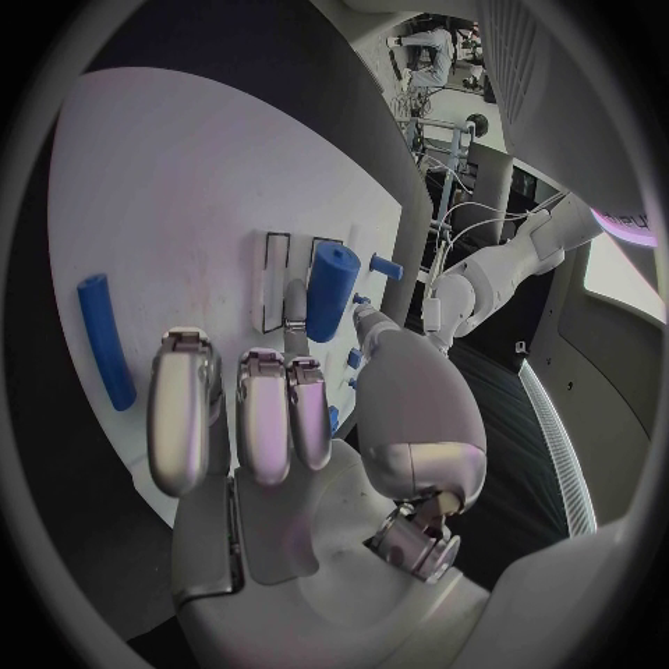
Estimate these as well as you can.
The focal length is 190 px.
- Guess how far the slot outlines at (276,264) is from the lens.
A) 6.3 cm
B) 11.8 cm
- B
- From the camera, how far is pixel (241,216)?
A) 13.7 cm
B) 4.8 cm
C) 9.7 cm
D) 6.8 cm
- C
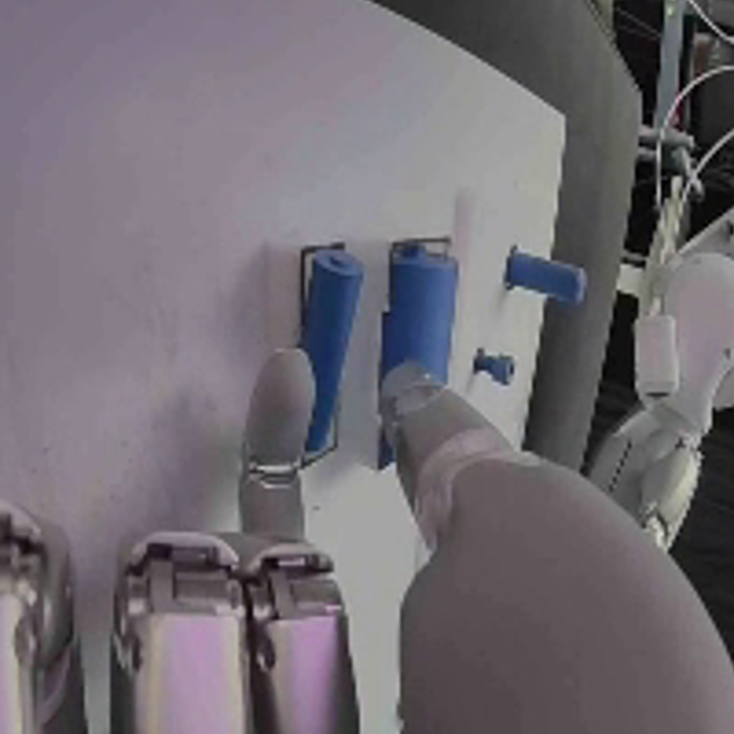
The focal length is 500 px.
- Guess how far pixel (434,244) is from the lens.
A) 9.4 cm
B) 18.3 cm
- B
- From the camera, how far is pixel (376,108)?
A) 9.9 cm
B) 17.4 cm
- B
